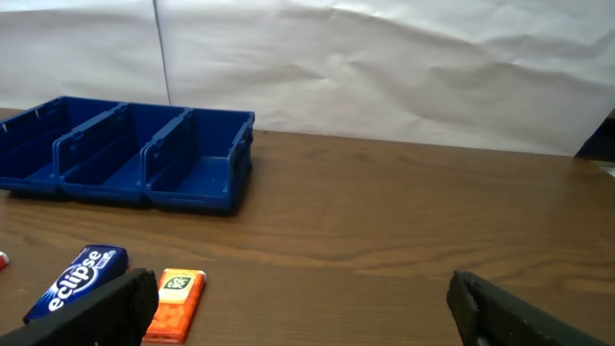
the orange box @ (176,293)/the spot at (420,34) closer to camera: the orange box @ (176,293)
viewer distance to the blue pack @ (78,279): 0.257 meters
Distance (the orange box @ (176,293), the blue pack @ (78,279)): 0.081 meters
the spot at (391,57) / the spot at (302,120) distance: 0.187 meters
